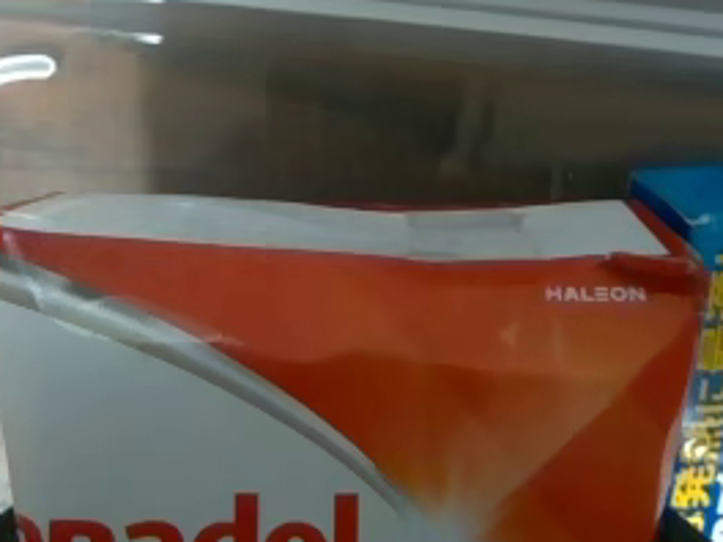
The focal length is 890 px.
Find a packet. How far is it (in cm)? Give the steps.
Position in the image: (338, 398)
Endpoints: (9, 466), (664, 466)
Size in the image = 664 - 9 = 655 px
Real size ≈ 5.6 cm
Depth = focal length * real size / size in the image = 890 * 5.6 / 655 = 7.6 cm
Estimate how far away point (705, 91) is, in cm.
12.7
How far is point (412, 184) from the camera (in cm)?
13.0
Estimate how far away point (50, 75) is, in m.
0.13
